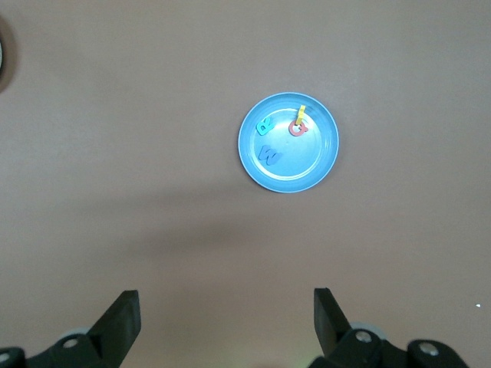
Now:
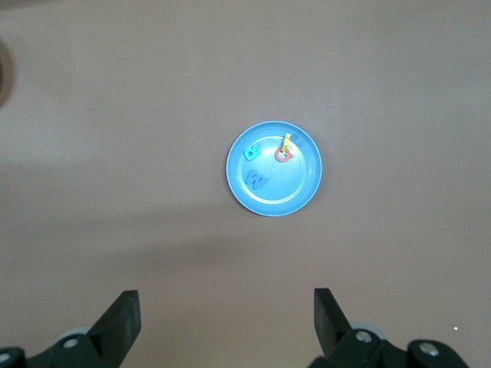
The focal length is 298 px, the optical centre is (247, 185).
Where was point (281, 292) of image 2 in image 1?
[296, 270]
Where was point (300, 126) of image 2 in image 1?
[315, 97]
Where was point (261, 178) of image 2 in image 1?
[275, 153]
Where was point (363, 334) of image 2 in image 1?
on the gripper
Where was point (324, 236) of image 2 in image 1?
[341, 213]
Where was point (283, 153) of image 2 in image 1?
[297, 127]
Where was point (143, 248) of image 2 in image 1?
[156, 227]
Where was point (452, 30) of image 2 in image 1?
out of view
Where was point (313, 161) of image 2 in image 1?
[329, 134]
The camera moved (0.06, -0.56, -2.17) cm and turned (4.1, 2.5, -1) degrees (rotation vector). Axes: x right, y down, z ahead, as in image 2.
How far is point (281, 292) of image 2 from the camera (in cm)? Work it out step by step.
In image 1: (296, 270)
Lens distortion: small
With the camera's turn undone = (296, 270) rotated by (-4.1, -2.5, 1) degrees = (282, 294)
Disparity in y = 294 − 292 = 2 px, too small to triangulate
Estimated depth ≈ 65.9 cm
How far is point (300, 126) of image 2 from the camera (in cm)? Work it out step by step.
In image 1: (315, 97)
Lens distortion: small
With the camera's turn undone = (315, 97) rotated by (-4.1, -2.5, 1) degrees = (302, 121)
Disparity in y = 121 − 126 = -5 px, too small to triangulate
Estimated depth ≈ 63.1 cm
